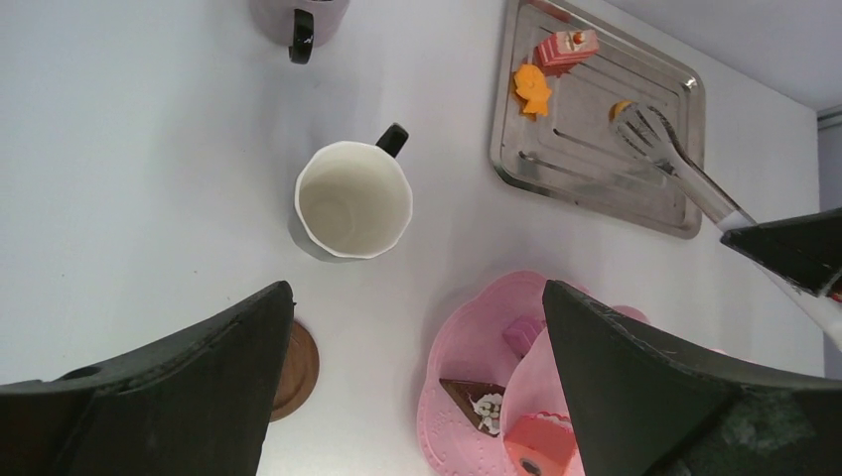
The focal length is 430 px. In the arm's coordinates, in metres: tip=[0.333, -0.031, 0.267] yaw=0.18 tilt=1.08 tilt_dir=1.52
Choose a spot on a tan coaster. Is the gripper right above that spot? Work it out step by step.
Tan coaster: pixel (299, 374)
Going straight down, the gripper lands at: (309, 299)
Offset right in the picture ≈ -0.007 m
Offset up in the picture ≈ -0.065 m
Picture right, in the arm's axes = (cos(yaw), sin(yaw)) = (cos(0.18), sin(0.18)) = (0.984, 0.179)
Picture up, in the arm's axes = (-sin(yaw), cos(yaw)) = (-0.179, 0.984)
Move = offset right * picture right + offset up * picture up = -0.007 * (0.984, 0.179) + (-0.065) * (-0.179, 0.984) = (0.005, -0.065) m
Target = tip + move = (0.333, -0.031) + (0.005, -0.065) = (0.338, -0.096) m
Distance to move = sqrt(0.005^2 + (-0.065)^2) = 0.065 m
Lined up (within 0.02 m)? 0.065 >= 0.02, so no
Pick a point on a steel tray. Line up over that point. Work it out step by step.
Steel tray: pixel (556, 154)
Going straight down, the gripper lands at: (309, 299)
Offset right in the picture ≈ 0.285 m
Offset up in the picture ≈ 0.175 m
Picture right, in the arm's axes = (cos(yaw), sin(yaw)) = (cos(0.18), sin(0.18)) = (0.984, 0.179)
Picture up, in the arm's axes = (-sin(yaw), cos(yaw)) = (-0.179, 0.984)
Move = offset right * picture right + offset up * picture up = 0.285 * (0.984, 0.179) + 0.175 * (-0.179, 0.984) = (0.249, 0.223) m
Target = tip + move = (0.333, -0.031) + (0.249, 0.223) = (0.582, 0.192) m
Distance to move = sqrt(0.249^2 + 0.223^2) = 0.334 m
Lined up before the move (within 0.02 m)? 0.334 >= 0.02, so no
